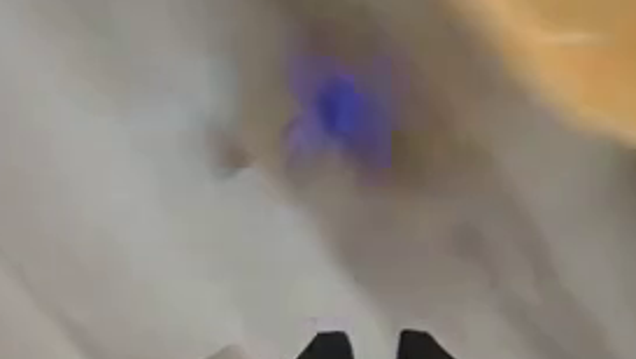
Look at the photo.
- Of point (299, 103) and point (632, 82), which has the smaller depth? Use a full sentence.
- In the comparison between point (299, 103) and point (632, 82), the closer to the camera is point (632, 82).
- Would point (124, 182) be more than 20 cm from the camera in this shot? Return a boolean.
- True
- What's the depth to point (206, 290), in cm? Use a full sentence.
- From where the picture was taken, point (206, 290) is about 24.7 cm away.
- Estimate how far from the lens point (299, 54) is. In cm, please. Use a full sentence.
- The z-distance from the camera to point (299, 54) is 23.3 cm.
- Please tell me the depth of point (94, 138) as seen from the camera. In cm, please. Use a full sentence.
- Relative to the camera, point (94, 138) sits at a depth of 24.0 cm.
- Judging from the image, how far is point (124, 182) from point (47, 259), in cm? Use a full sentence.
- The Euclidean distance from point (124, 182) to point (47, 259) measures 3.8 cm.
